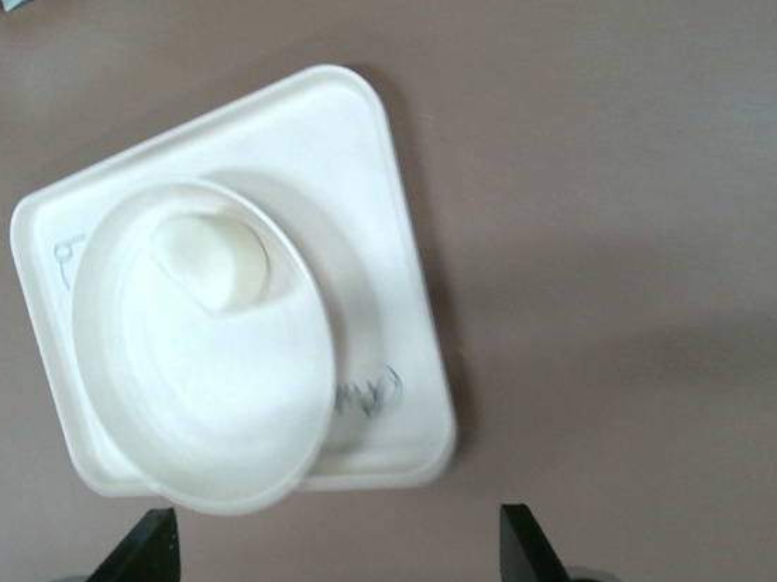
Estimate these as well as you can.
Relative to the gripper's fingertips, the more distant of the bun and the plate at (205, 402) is the plate.
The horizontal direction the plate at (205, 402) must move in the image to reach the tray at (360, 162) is right.
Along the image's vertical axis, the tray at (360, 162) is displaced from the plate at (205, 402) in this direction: up.
